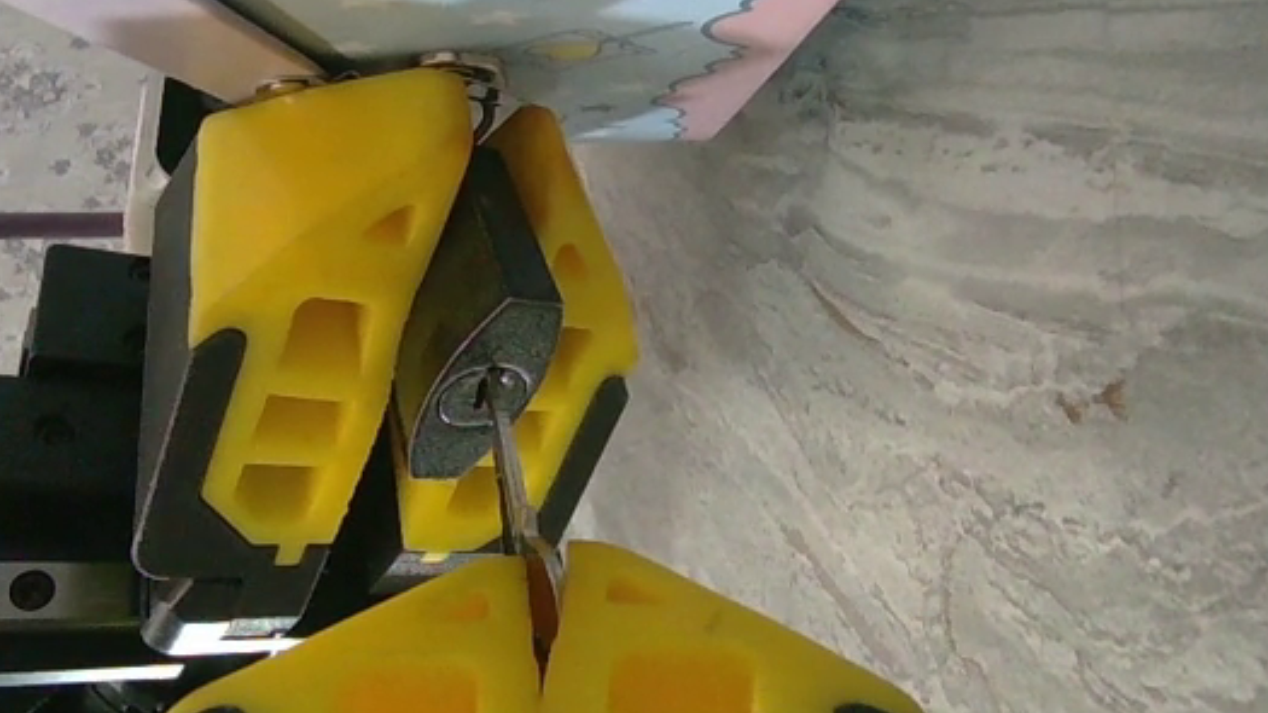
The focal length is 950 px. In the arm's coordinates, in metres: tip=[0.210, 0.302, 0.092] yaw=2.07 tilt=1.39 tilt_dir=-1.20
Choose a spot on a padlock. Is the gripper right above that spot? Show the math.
Padlock: at (474, 346)
Spot straight below the gripper: (1192, 508)
Offset right in the image ≈ -0.019 m
Offset up in the image ≈ 0.019 m
Image right, in the arm's axes = (cos(yaw), sin(yaw)) = (cos(2.07), sin(2.07)) = (-0.479, 0.878)
Image up, in the arm's axes = (-sin(yaw), cos(yaw)) = (-0.878, -0.479)
Move = offset right · image right + offset up · image up = -0.019 · (-0.479, 0.878) + 0.019 · (-0.878, -0.479) = (-0.008, -0.026) m
Target = tip + move = (0.210, 0.302) + (-0.008, -0.026) = (0.202, 0.276) m
Distance to move = √((-0.008)² + (-0.026)²) = 0.027 m
Lined up (within 0.02 m)? 0.027 ≥ 0.02, so no
